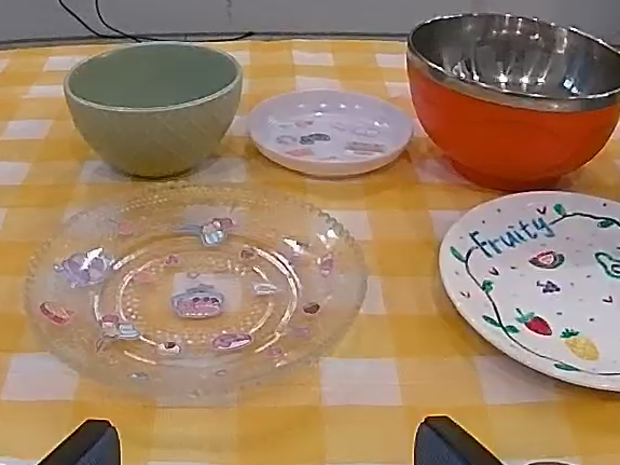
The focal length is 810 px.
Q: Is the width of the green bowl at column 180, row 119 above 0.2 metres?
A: no
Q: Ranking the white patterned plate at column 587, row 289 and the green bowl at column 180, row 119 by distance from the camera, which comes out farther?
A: the green bowl
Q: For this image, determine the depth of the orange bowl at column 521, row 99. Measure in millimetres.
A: 360 millimetres
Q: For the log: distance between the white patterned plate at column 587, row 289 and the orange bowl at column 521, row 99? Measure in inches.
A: 3.7 inches
